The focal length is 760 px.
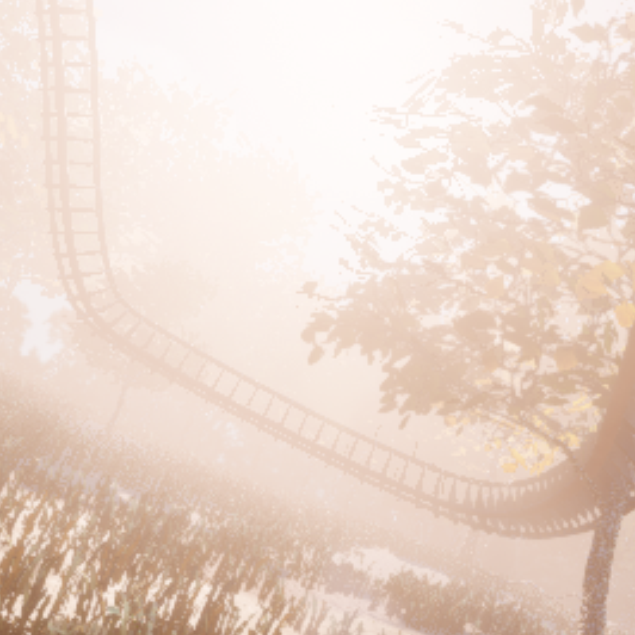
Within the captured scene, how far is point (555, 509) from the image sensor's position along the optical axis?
23.7m

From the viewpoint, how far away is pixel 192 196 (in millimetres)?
70890

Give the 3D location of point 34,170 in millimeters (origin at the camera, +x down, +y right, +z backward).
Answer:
(-8358, -17316, -50875)

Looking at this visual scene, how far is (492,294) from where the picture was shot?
1449 centimetres

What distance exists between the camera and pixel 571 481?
20375mm

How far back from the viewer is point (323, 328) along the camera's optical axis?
716 inches

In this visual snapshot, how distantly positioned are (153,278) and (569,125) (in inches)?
1446

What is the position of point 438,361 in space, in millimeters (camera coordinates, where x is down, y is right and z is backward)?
(1165, 2885, -18173)

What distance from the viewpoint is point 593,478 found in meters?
19.5

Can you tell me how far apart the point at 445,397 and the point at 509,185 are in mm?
4776

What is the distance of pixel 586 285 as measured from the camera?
1360 cm

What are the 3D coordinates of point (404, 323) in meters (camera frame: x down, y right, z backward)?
(0.28, 2.07, -18.16)

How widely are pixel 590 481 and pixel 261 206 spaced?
2694 inches

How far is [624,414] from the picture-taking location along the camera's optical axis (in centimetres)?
1569

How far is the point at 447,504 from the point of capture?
107 ft

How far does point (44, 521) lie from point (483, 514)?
1875cm
